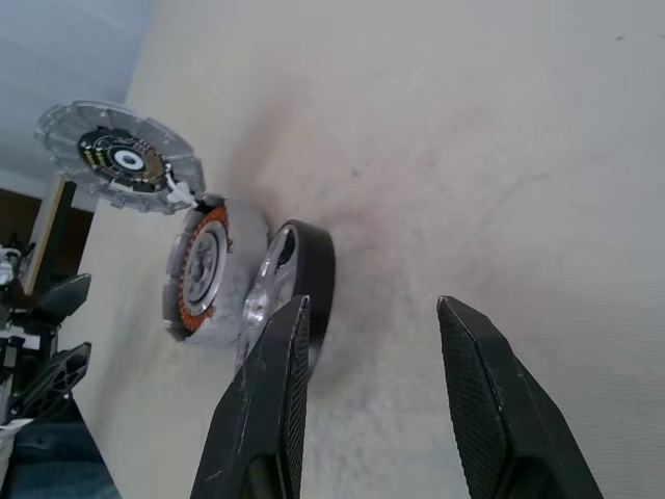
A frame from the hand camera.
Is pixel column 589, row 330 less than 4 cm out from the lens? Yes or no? no
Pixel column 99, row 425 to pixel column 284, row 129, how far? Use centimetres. roughly 36.7 cm
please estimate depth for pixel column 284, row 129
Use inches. roughly 10.0 in
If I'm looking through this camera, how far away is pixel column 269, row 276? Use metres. roughly 0.174 m
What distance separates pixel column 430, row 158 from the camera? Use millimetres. roughly 160 mm
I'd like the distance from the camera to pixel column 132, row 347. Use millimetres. roughly 381 mm
